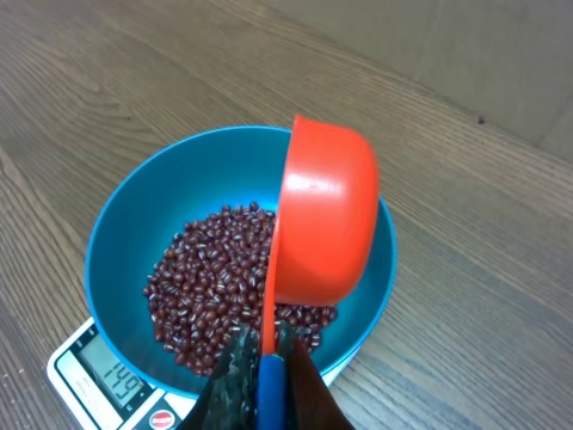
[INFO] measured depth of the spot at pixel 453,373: 26.9 cm.
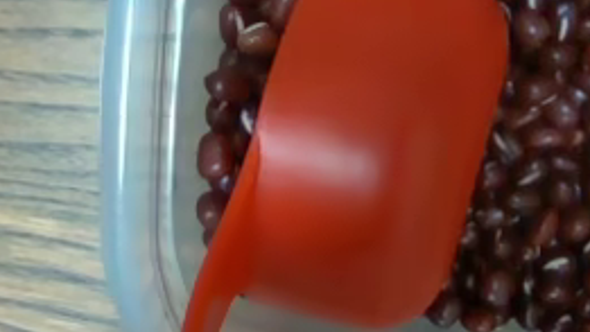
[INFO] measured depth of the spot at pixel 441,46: 12.6 cm.
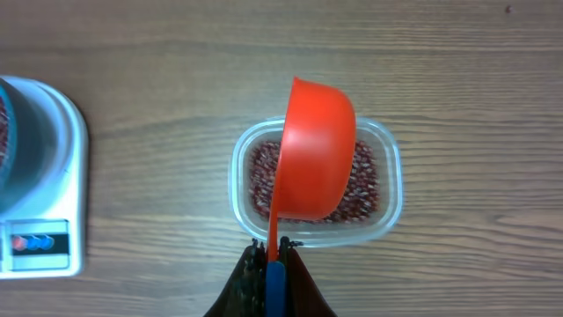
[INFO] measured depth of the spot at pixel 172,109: 34.8 cm.
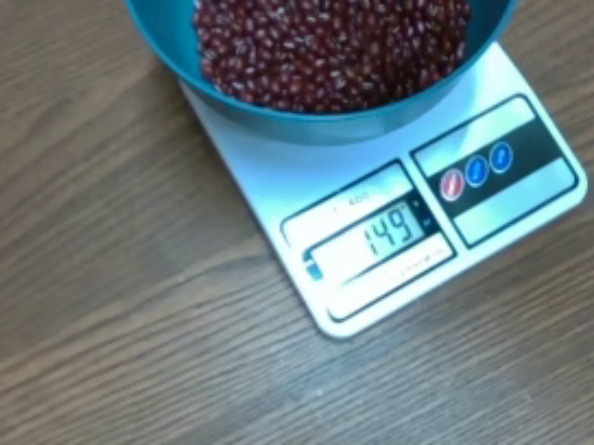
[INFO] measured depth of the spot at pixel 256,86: 32.8 cm.
